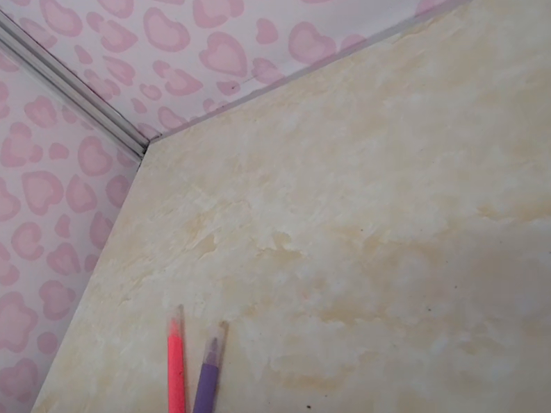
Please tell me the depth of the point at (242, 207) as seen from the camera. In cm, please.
53.7
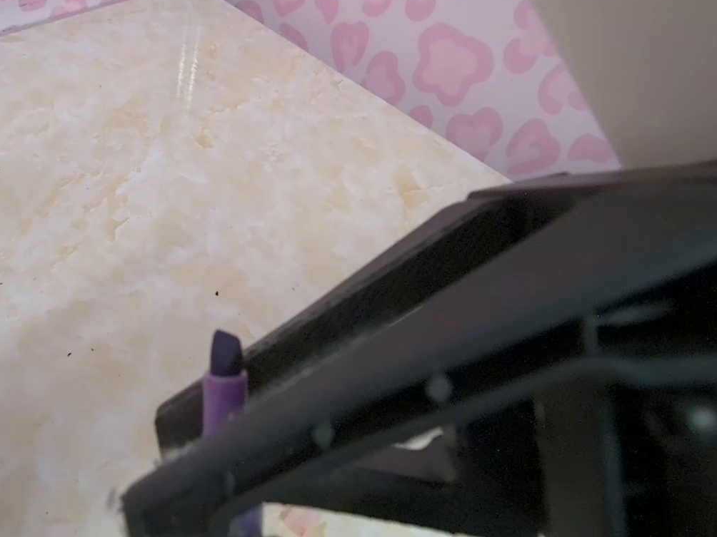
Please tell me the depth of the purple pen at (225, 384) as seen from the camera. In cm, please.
8.1
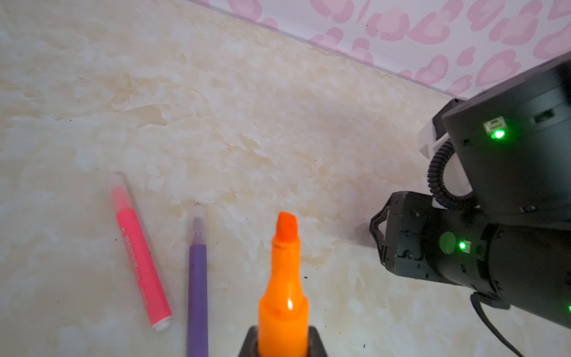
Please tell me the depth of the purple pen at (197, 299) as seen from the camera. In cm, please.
20.4
